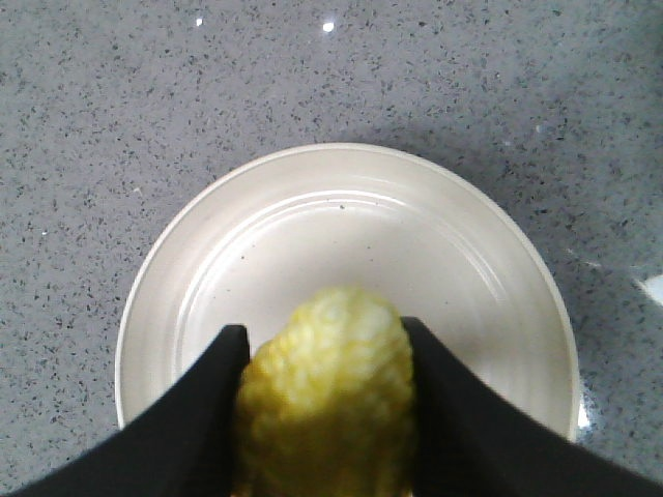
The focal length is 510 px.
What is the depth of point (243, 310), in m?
0.239
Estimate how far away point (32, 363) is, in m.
0.267
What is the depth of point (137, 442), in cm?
7.3
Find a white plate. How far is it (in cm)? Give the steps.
Position in the image: (305, 220)
Edge pixels: (134, 281), (559, 293)
Size in pixels = sqrt((559 - 134)^2 + (293 - 281)^2) = 425 px
Actual size: about 17.9 cm
Depth = focal length * actual size / size in pixels = 510 * 17.9 / 425 = 21.5 cm
